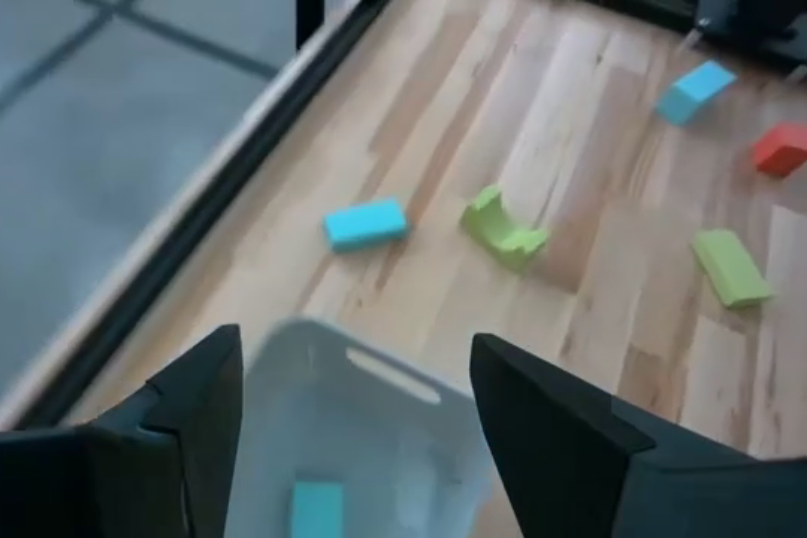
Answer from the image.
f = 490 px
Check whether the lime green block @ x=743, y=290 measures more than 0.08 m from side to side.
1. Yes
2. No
2
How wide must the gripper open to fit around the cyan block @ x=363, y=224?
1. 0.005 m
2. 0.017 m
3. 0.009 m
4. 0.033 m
4
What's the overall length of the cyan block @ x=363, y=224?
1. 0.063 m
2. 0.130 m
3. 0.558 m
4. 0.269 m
1
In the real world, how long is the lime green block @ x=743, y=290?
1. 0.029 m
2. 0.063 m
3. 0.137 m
2
